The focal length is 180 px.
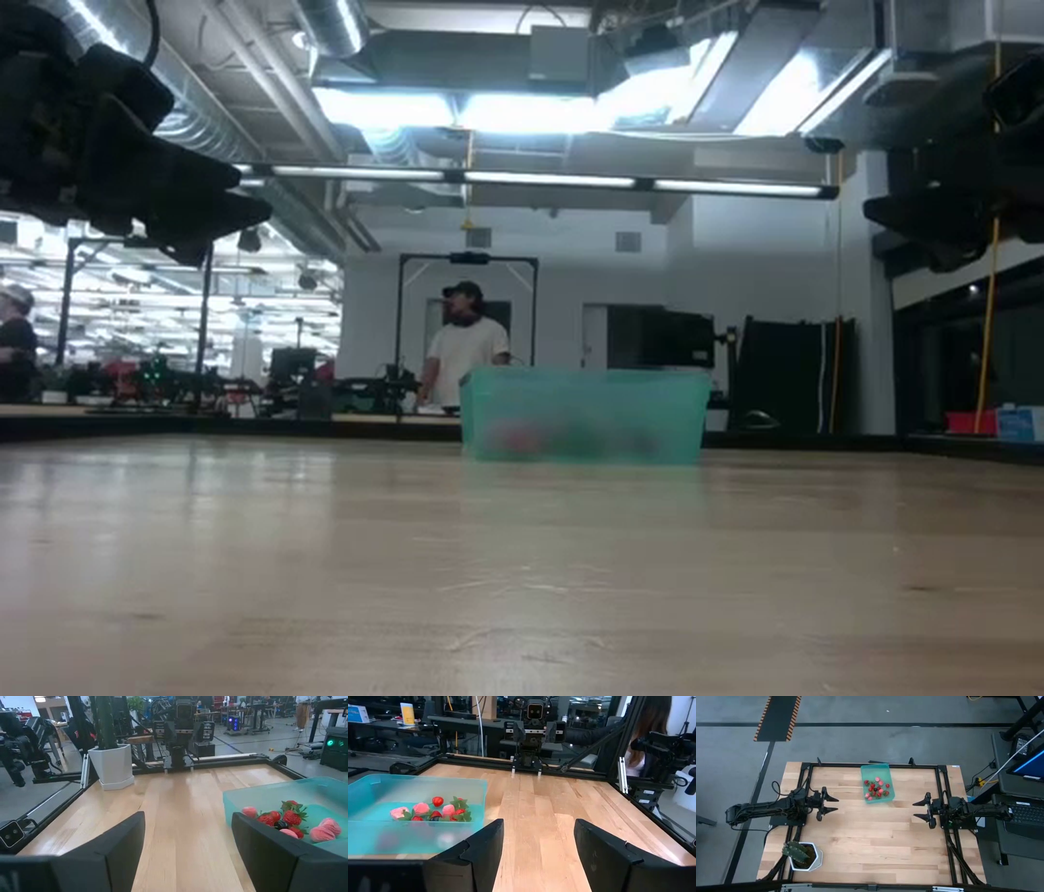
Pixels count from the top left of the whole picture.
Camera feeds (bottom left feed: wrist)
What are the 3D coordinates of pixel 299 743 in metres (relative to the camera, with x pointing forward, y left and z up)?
(3.730, -2.662, 1.050)

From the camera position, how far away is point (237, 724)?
478.4cm

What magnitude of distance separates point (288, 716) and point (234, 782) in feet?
18.174

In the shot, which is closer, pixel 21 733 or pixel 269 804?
pixel 269 804

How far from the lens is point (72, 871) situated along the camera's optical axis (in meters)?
0.042

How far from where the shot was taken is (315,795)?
383mm

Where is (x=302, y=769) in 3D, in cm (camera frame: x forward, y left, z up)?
(288.5, -211.2, 39.0)

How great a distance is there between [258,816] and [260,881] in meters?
0.308

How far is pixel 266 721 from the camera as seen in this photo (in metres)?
4.935

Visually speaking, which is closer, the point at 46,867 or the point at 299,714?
the point at 46,867

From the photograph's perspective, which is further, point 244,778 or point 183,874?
point 244,778

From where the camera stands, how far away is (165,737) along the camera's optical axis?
54.7 cm

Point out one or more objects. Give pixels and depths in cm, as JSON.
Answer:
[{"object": "small dark berry", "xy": [280, 825], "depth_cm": 30.0}]

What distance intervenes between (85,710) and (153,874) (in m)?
0.661

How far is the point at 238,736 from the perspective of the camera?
4934 mm

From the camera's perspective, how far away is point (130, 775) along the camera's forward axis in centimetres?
64.8

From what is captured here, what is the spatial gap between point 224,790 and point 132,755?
391 millimetres

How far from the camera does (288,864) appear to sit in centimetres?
6.1
